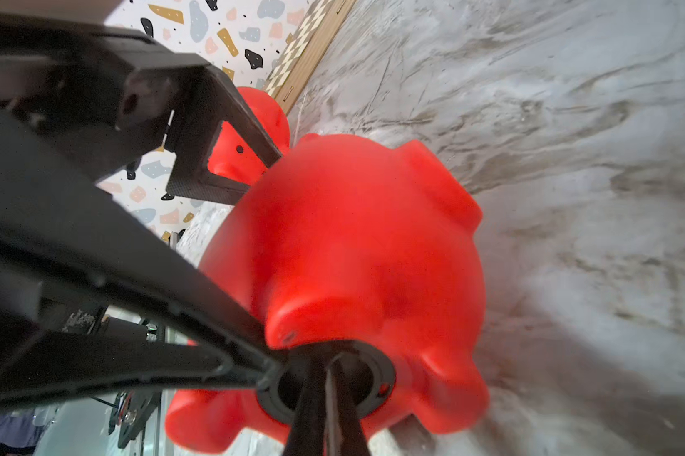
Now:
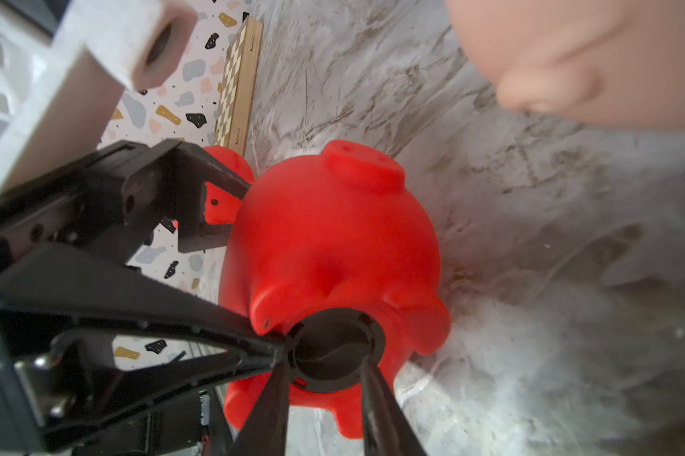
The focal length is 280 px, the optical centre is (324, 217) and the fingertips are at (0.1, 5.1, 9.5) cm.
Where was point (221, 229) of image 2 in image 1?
[225, 184]
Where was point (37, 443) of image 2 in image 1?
out of view
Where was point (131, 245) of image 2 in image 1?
[111, 162]
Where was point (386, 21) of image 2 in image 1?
[516, 37]
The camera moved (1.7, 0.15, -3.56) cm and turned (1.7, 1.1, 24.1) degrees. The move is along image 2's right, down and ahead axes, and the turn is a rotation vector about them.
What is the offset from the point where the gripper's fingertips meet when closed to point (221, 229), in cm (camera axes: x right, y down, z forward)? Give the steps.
Same point in image 1: (225, 184)
Lens distortion: small
Corrected for the turn = (225, 184) rotated by (-1.7, -1.1, -24.1) degrees = (216, 237)
Parallax in y = 237 - 229 = 8 px, too small to triangulate
Depth by eye: about 18.7 cm
Right of the camera = (x - centre x) * depth / focal length = (221 - 324) * 18.7 / 280 = -6.9 cm
Down from the camera = (y - centre y) * depth / focal length = (229 - 217) * 18.7 / 280 = 0.8 cm
Offset = (right, down, depth) - fingertips = (-6.9, 0.8, 18.7) - (0.1, 5.1, 9.5) = (-7.0, -4.3, 9.2) cm
Between the fingers? no
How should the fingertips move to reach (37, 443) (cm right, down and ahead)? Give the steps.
Same point in image 1: out of view, so can't triangulate
Depth by eye: about 8.4 cm
Right of the camera: about -8.6 cm
Down from the camera: about 6.3 cm
Offset = (right, down, depth) - fingertips = (-8.6, 6.3, 8.4) - (0.1, 5.1, 9.5) = (-8.7, 1.2, -1.1) cm
Between the fingers? no
